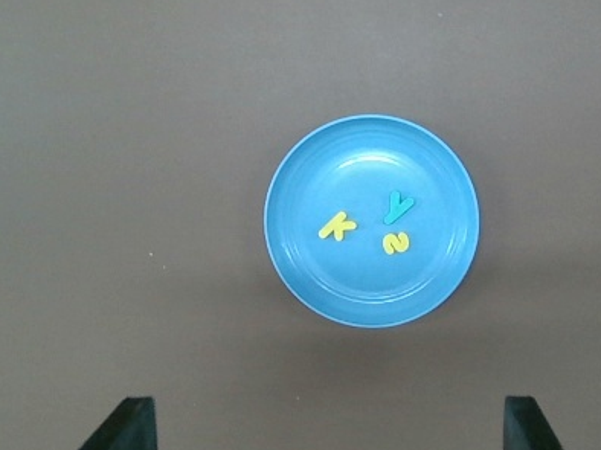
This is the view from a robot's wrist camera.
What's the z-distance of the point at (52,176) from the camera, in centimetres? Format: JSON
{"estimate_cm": 60.2}
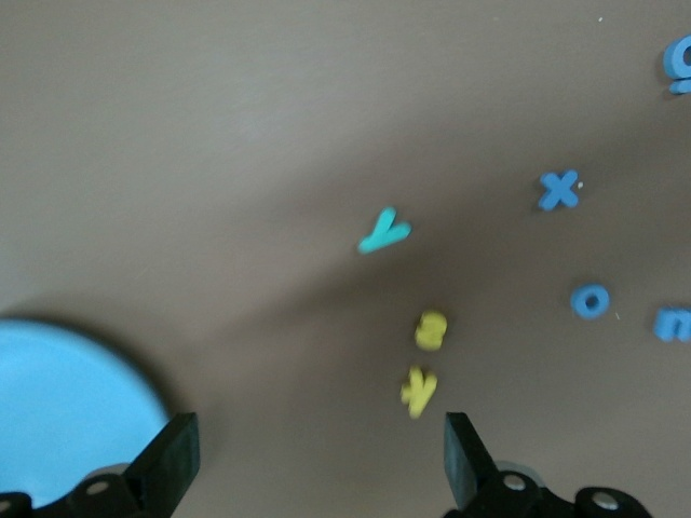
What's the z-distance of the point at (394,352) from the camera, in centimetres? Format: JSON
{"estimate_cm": 31.7}
